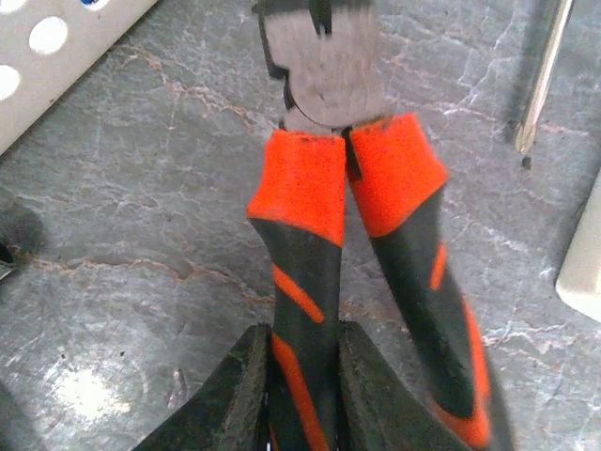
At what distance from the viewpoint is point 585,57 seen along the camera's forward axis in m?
0.13

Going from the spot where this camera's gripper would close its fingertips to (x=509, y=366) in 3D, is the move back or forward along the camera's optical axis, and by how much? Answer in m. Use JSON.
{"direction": "forward", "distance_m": 0.022}

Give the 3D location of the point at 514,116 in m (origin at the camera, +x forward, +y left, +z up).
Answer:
(0.125, -0.072, 0.039)

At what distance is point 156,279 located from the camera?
0.10 meters

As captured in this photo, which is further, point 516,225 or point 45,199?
point 516,225

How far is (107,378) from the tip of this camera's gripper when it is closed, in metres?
0.06

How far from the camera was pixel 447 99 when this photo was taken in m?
0.12

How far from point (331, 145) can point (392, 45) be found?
6.4 centimetres

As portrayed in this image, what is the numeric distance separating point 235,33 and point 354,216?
0.07 m

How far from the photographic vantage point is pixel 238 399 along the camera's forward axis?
0.06 meters

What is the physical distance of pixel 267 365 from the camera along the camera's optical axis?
80mm

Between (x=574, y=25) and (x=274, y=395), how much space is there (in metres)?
0.16

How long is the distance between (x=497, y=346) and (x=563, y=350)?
2.5 centimetres

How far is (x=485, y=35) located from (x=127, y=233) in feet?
0.44

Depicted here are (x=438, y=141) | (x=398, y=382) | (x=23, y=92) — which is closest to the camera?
(x=398, y=382)

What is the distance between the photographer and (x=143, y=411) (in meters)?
0.10

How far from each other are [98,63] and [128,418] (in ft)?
0.33

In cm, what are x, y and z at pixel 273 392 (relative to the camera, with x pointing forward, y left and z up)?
(8.1, 0.7, -3.6)

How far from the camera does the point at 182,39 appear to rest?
0.11 m

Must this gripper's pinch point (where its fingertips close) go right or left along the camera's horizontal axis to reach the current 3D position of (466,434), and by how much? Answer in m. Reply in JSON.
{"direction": "right", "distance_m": 0.038}

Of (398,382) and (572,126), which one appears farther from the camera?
(572,126)

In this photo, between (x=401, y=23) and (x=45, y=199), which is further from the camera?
(x=401, y=23)

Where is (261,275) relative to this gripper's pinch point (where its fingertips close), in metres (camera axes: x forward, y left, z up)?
(0.013, 0.014, 0.020)

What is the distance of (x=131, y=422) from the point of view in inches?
3.94

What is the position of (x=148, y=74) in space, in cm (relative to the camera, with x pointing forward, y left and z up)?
(10.8, 4.7, 4.6)

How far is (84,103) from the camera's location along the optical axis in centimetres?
10.4

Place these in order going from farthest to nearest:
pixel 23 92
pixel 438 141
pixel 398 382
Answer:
pixel 438 141
pixel 23 92
pixel 398 382
